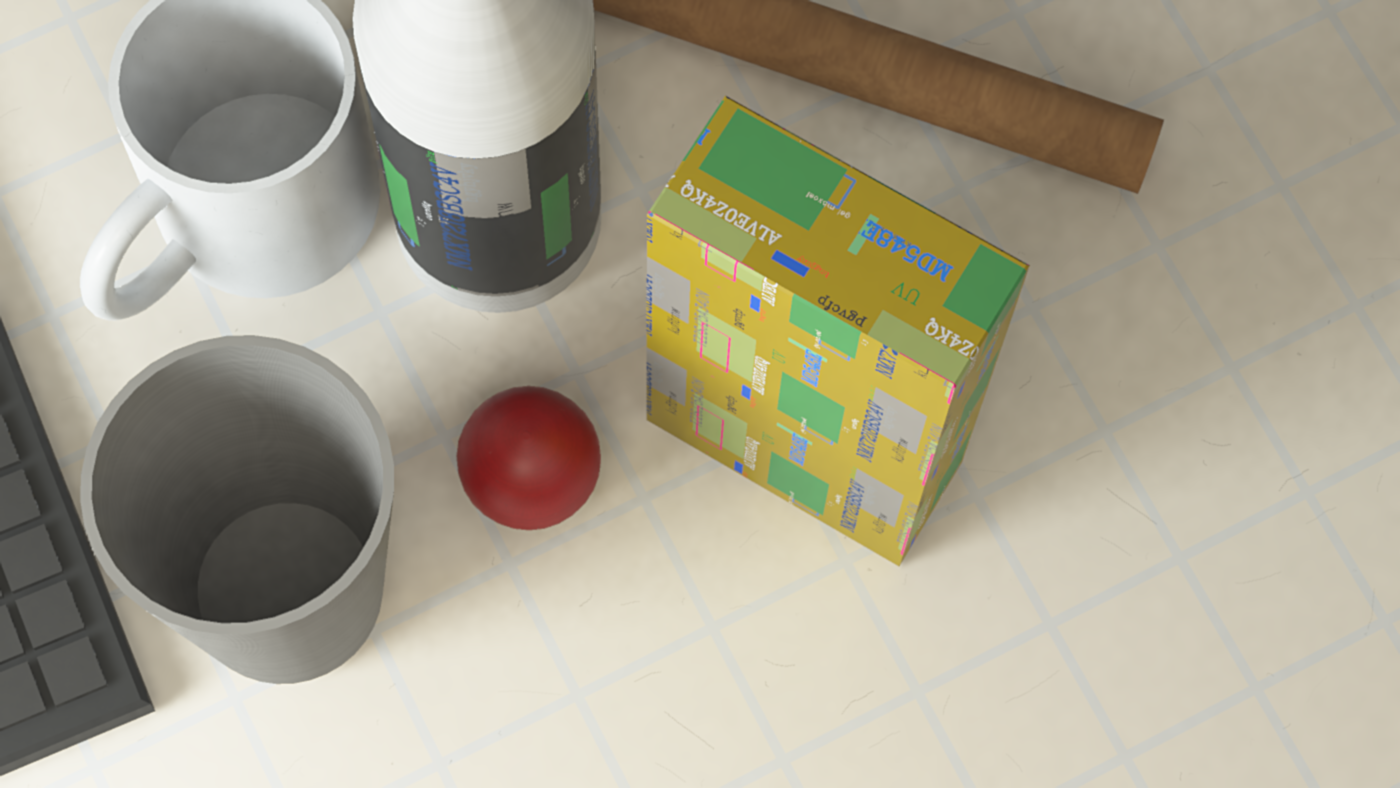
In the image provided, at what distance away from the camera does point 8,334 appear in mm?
922

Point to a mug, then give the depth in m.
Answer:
(232,127), 0.942 m

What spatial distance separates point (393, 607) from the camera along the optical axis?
2.941 ft

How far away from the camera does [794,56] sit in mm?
935

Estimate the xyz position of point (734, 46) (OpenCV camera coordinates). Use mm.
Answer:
(11, -111, 940)

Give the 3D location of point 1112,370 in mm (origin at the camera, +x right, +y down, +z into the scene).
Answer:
(130, -7, 925)

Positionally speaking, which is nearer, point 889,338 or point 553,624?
point 889,338

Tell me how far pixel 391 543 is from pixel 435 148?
0.150 metres

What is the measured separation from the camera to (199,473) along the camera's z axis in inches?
33.89

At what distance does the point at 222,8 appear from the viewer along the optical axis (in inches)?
34.86

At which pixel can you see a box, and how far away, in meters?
(819, 328), 0.757 meters

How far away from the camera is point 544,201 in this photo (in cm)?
85.3

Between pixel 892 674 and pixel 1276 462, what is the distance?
0.139 metres

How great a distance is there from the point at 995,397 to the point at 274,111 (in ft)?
0.815

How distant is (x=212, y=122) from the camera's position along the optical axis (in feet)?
3.092

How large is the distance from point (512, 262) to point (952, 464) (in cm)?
14.6

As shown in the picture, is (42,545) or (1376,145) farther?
(1376,145)

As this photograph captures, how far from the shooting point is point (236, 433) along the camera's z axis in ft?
2.796
